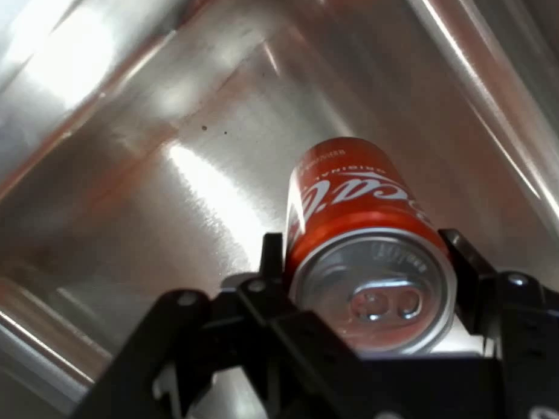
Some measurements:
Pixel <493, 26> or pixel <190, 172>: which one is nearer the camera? pixel <493, 26>
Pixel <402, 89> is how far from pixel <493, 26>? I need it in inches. 2.1 inches
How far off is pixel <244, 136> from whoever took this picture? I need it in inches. 10.8 inches
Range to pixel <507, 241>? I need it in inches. 11.2 inches
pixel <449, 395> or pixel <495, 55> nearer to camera pixel <449, 395>
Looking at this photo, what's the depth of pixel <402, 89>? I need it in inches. 9.8 inches
